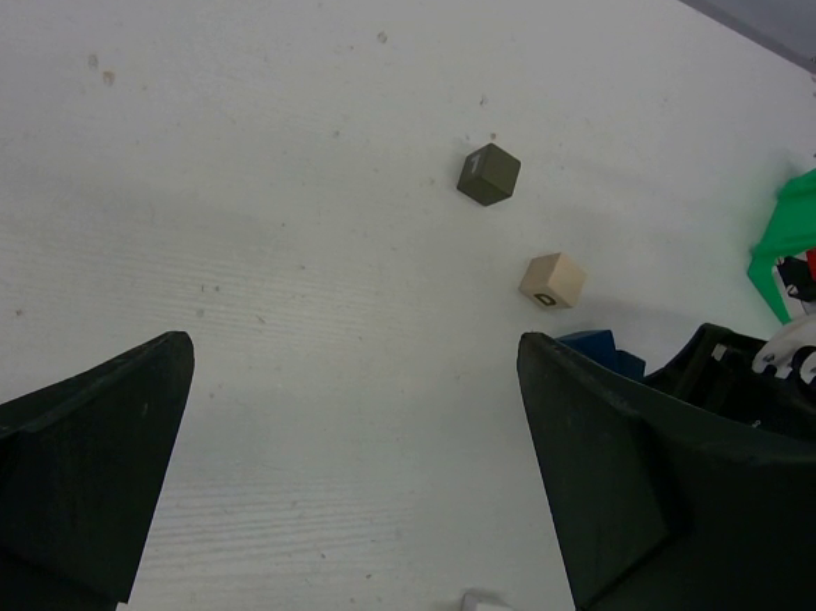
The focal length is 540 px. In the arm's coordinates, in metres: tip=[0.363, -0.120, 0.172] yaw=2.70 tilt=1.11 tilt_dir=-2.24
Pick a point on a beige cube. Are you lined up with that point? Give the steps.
Beige cube: pixel (554, 277)
Spot straight below the gripper: (227, 387)
Offset right in the picture ≈ 0.217 m
Offset up in the picture ≈ 0.078 m
Picture right, in the arm's axes = (cos(yaw), sin(yaw)) = (cos(2.70), sin(2.70)) = (-0.904, 0.427)
Picture up, in the arm's axes = (-sin(yaw), cos(yaw)) = (-0.427, -0.904)
Move = offset right × picture right + offset up × picture up = 0.217 × (-0.904, 0.427) + 0.078 × (-0.427, -0.904) = (-0.229, 0.022) m
New position = tip + move = (0.363, -0.120) + (-0.229, 0.022) = (0.134, -0.098) m
Length of the move = √((-0.229)² + 0.022²) = 0.230 m
Lined up (within 0.02 m)? 0.230 ≥ 0.02, so no
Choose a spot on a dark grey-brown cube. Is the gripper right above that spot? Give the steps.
Dark grey-brown cube: pixel (489, 173)
Spot straight below the gripper: (227, 387)
Offset right in the picture ≈ 0.160 m
Offset up in the picture ≈ 0.145 m
Picture right, in the arm's axes = (cos(yaw), sin(yaw)) = (cos(2.70), sin(2.70)) = (-0.904, 0.427)
Picture up, in the arm's axes = (-sin(yaw), cos(yaw)) = (-0.427, -0.904)
Move = offset right × picture right + offset up × picture up = 0.160 × (-0.904, 0.427) + 0.145 × (-0.427, -0.904) = (-0.207, -0.063) m
New position = tip + move = (0.363, -0.120) + (-0.207, -0.063) = (0.156, -0.183) m
Length of the move = √((-0.207)² + (-0.063)²) = 0.216 m
Lined up (within 0.02 m)? 0.216 ≥ 0.02, so no
